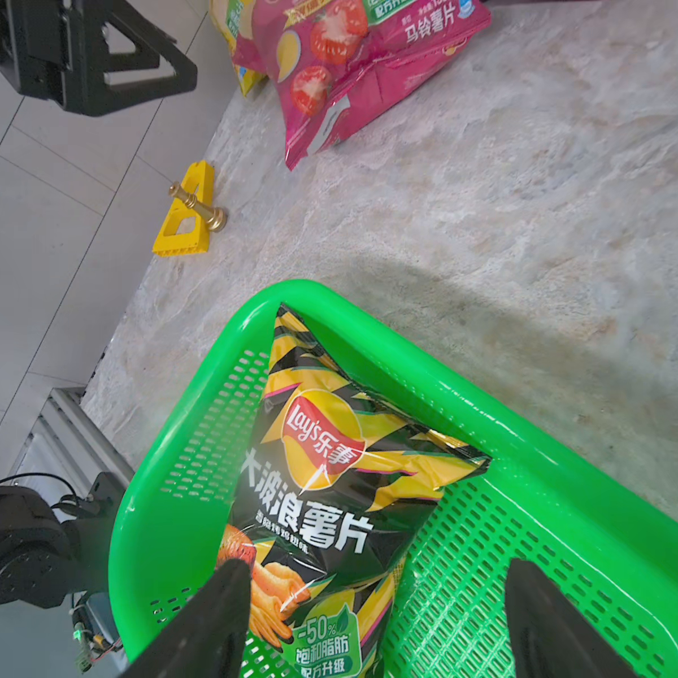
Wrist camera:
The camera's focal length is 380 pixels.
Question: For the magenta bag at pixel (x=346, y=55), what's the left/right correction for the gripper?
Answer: left 3.2 cm

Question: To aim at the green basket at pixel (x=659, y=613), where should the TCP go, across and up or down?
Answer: right 15.4 cm, then down 12.2 cm

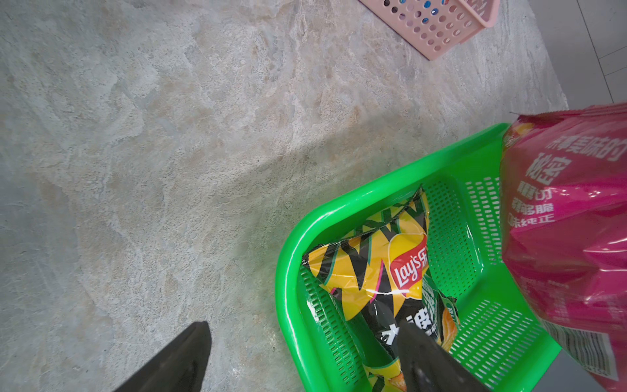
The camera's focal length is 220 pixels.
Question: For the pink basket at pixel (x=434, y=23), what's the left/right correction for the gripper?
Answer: right 18.4 cm

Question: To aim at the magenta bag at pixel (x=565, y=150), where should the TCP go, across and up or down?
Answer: right 17.7 cm, then up 5.1 cm

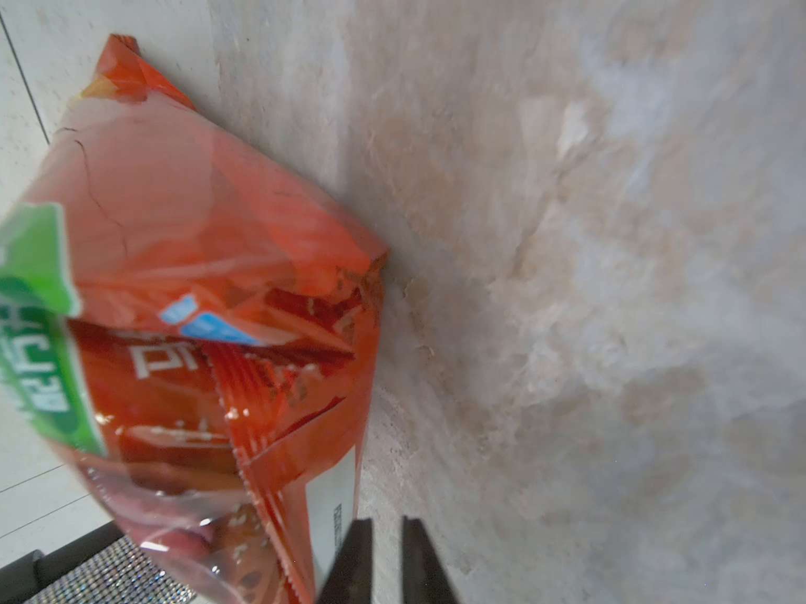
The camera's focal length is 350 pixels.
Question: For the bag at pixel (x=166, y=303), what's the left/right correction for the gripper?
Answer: left 4.1 cm

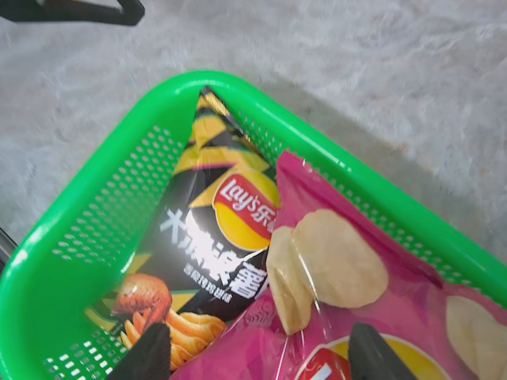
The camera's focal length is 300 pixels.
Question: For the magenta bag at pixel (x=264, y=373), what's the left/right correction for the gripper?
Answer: right 0.2 cm

